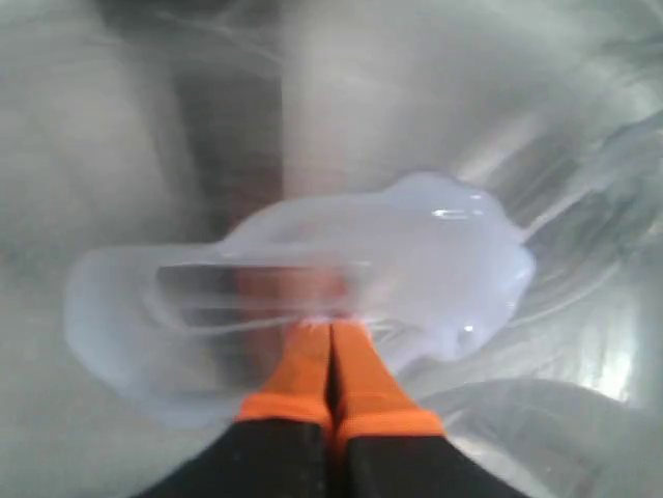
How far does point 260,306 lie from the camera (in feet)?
0.386

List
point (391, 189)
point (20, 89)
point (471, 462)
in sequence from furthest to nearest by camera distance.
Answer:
point (391, 189), point (20, 89), point (471, 462)

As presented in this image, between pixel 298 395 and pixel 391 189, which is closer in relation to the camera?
pixel 298 395

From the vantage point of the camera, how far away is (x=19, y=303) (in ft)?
0.350

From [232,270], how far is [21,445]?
0.065m

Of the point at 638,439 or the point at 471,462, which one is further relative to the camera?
the point at 638,439

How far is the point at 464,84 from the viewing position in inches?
4.15

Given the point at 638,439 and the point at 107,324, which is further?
the point at 638,439

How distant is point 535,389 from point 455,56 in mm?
92

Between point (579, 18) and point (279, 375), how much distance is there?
8.8cm

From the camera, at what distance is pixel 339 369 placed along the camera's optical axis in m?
0.095

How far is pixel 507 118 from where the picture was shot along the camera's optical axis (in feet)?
0.360

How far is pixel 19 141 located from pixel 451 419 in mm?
121

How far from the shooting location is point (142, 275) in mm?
109

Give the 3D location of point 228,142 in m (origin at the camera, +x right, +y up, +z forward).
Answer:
(-0.020, 0.017, 0.102)

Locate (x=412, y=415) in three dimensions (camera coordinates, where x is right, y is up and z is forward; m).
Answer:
(0.013, -0.030, 0.080)

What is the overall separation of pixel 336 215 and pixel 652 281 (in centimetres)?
8.5

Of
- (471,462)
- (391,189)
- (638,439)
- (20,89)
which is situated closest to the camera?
(471,462)

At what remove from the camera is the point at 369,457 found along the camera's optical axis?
0.068m

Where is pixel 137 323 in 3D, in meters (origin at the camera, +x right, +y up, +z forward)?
(-0.042, -0.022, 0.113)

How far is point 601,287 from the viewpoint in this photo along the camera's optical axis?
131mm

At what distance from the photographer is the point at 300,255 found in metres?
0.115

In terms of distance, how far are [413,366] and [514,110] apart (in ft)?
0.219
